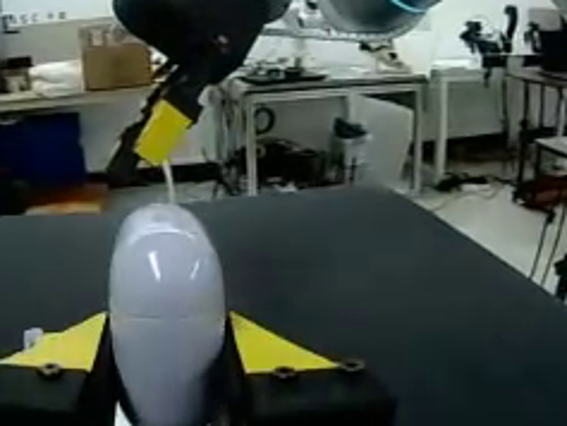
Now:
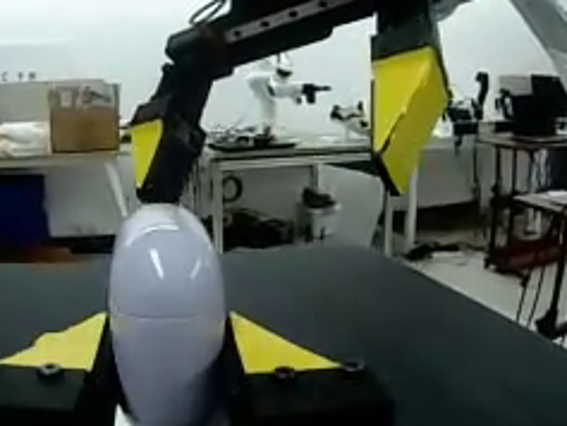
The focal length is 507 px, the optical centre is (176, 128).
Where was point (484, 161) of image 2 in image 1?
[513, 94]
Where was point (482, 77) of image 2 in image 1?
[510, 10]
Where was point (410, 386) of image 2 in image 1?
[418, 332]
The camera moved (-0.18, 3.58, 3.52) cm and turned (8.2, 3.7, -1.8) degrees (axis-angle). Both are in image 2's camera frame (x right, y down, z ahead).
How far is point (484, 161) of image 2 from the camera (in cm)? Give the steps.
Same point in image 1: (513, 94)
Lens distortion: too large to triangulate
Estimated depth ≈ 323.9 cm
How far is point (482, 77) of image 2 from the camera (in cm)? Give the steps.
Same point in image 1: (510, 10)
Lens distortion: too large to triangulate
Estimated depth ≈ 277.8 cm
